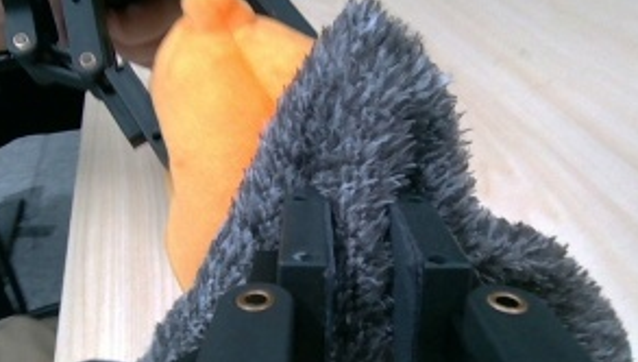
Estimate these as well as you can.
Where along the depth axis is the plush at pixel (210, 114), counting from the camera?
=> approx. 14.7 centimetres
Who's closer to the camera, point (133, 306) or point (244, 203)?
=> point (244, 203)
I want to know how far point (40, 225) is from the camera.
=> approx. 131.0 centimetres
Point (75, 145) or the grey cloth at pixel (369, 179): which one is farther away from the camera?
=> point (75, 145)
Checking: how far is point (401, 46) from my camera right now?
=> approx. 9.2 centimetres
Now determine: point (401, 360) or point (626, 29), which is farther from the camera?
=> point (626, 29)
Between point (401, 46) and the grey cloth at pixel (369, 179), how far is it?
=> approx. 2.7 centimetres
